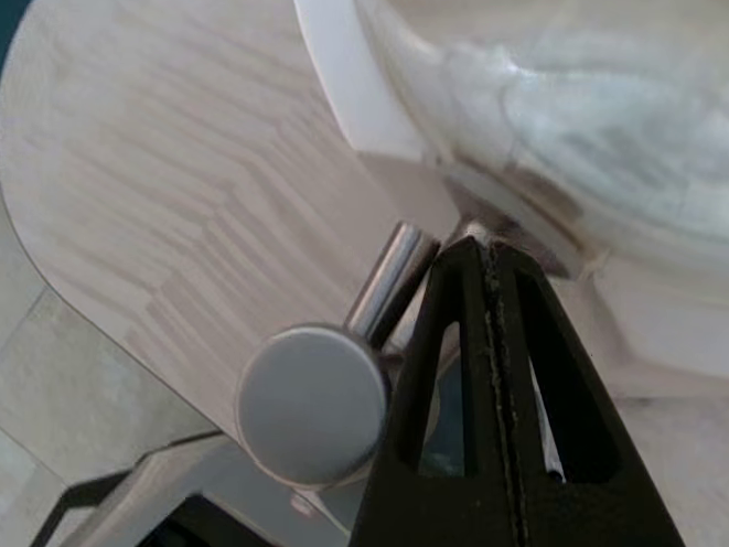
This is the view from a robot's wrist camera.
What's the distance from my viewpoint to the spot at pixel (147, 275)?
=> 415 mm.
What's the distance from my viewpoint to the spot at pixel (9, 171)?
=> 454 mm.
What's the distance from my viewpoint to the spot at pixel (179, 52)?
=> 437 mm.
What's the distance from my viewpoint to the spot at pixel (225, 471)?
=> 911 mm.
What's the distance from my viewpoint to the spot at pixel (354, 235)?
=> 384 mm.
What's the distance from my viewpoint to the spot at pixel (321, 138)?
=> 400 mm.
